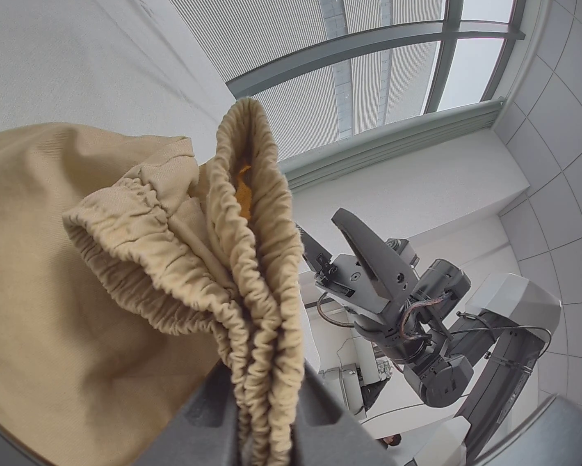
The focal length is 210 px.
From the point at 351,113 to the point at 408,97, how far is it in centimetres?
52.6

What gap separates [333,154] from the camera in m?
1.67

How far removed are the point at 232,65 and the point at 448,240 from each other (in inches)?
94.23

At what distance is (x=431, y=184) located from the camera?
1.86m

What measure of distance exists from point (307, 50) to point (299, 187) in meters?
1.10

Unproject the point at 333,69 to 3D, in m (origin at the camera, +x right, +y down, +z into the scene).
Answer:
(0.283, -0.973, 1.088)

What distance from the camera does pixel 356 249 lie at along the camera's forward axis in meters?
0.14

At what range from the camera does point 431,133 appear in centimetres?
173.3

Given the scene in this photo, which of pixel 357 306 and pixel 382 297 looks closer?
pixel 382 297

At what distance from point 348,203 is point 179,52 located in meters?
1.71

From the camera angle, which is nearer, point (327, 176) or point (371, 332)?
point (371, 332)

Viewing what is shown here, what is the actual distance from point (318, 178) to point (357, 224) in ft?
5.96

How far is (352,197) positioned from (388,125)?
0.69 metres

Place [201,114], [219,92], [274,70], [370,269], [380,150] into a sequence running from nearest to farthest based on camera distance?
[370,269], [201,114], [219,92], [274,70], [380,150]

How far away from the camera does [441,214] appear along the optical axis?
181.0 centimetres

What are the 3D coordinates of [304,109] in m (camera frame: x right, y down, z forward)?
(0.112, -0.821, 1.312)

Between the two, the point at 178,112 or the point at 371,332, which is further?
the point at 178,112

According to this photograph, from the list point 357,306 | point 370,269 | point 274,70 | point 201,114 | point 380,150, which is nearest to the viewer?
point 370,269

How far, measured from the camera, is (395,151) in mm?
1841

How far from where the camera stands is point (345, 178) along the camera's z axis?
194.1cm

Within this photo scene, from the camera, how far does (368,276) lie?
0.15 meters

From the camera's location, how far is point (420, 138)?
5.805 ft

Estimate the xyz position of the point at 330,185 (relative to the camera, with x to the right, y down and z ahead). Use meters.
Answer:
(0.367, -0.435, 1.939)
